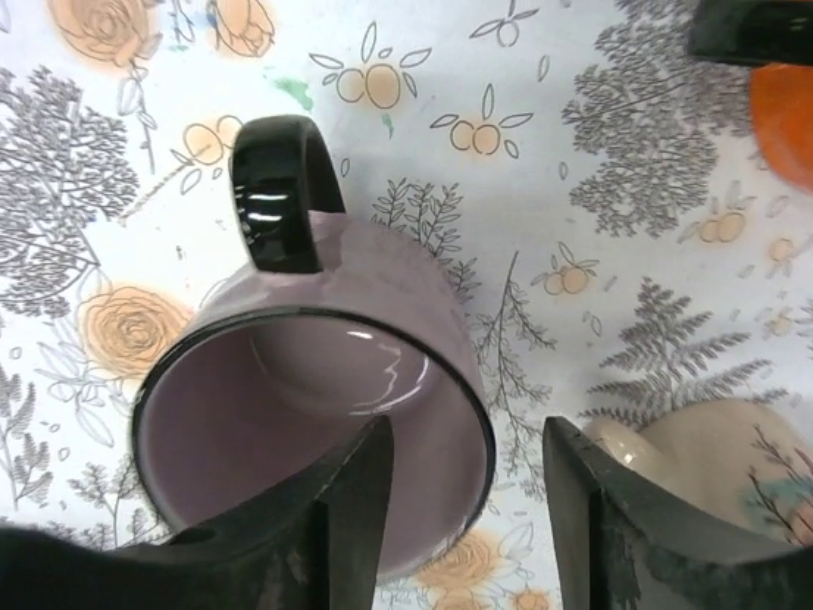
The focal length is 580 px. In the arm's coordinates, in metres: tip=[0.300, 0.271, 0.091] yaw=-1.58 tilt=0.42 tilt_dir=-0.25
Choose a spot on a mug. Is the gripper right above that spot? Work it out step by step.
Mug: at (285, 337)
Going straight down, the gripper lands at: (463, 432)
Error right in the image ≈ -0.058 m
Error up in the image ≈ -0.003 m
Image right, in the arm's axes = (cos(yaw), sin(yaw)) = (cos(-1.58), sin(-1.58)) = (-0.009, -1.000)
Image up, in the arm's axes = (-sin(yaw), cos(yaw)) = (1.000, -0.009)
Move = error right × image right + error up × image up = -0.058 × (-0.009, -1.000) + (-0.003) × (1.000, -0.009) = (-0.002, 0.058) m
Goal = tip + move = (0.300, 0.271) + (-0.002, 0.058) = (0.298, 0.329) m
Length of the move = √((-0.002)² + 0.058²) = 0.058 m
Lined up (within 0.02 m)? 0.058 ≥ 0.02, so no
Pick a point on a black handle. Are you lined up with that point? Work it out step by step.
Black handle: at (283, 175)
Going straight down, the gripper lands at: (463, 432)
Error right in the image ≈ -0.038 m
Error up in the image ≈ 0.065 m
Image right, in the arm's axes = (cos(yaw), sin(yaw)) = (cos(-1.58), sin(-1.58)) = (-0.009, -1.000)
Image up, in the arm's axes = (-sin(yaw), cos(yaw)) = (1.000, -0.009)
Move = error right × image right + error up × image up = -0.038 × (-0.009, -1.000) + 0.065 × (1.000, -0.009) = (0.065, 0.037) m
Goal = tip + move = (0.300, 0.271) + (0.065, 0.037) = (0.365, 0.308) m
Length of the move = √(0.065² + 0.037²) = 0.075 m
Lined up (within 0.02 m)? 0.075 ≥ 0.02, so no
